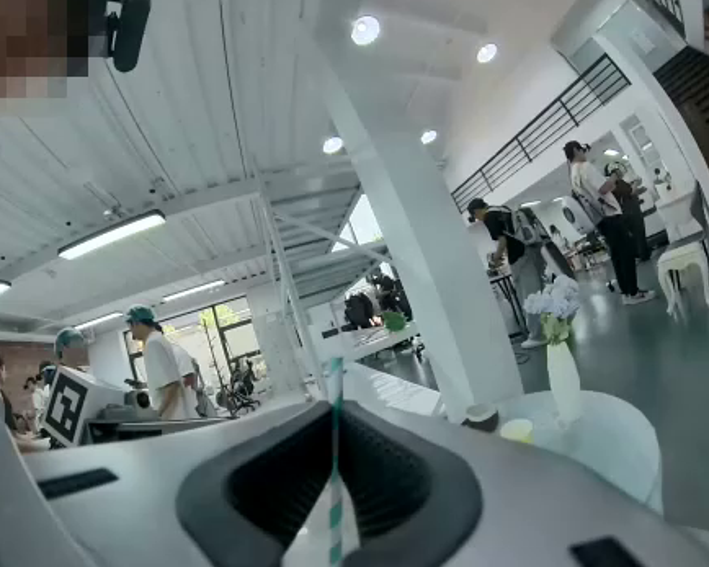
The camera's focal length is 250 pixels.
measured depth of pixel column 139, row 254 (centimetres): 255.6
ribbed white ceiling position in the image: column 218, row 67
